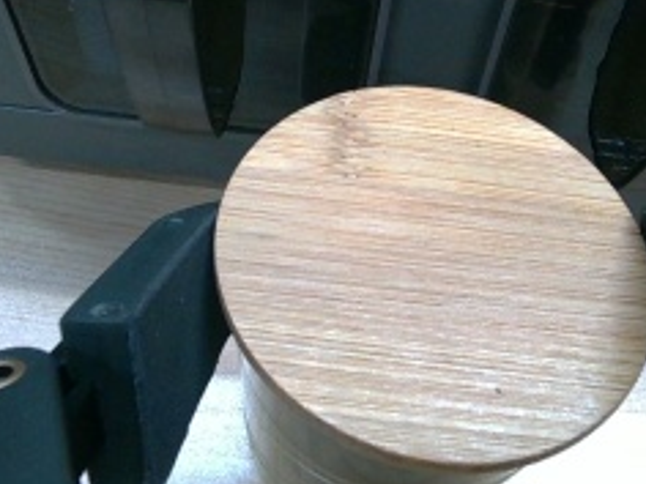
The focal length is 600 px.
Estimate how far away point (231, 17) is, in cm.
12.6
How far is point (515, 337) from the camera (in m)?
0.070
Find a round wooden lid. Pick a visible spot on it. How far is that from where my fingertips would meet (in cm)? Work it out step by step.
Where the fingertips would meet: pixel (423, 239), depth ≈ 11.2 cm
Round wooden lid: pixel (436, 272), depth ≈ 7.5 cm
Forward = object depth − fingertip depth = 7.5 − 11.2 = -3.7 cm
Right of the fingertips ≈ -0.1 cm
Down from the fingertips ≈ 0.2 cm
Total distance = √(forward² + right² + down²) = √((-3.7)² + (-0.1)² + 0.2²) = 3.7 cm
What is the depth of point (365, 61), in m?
0.138
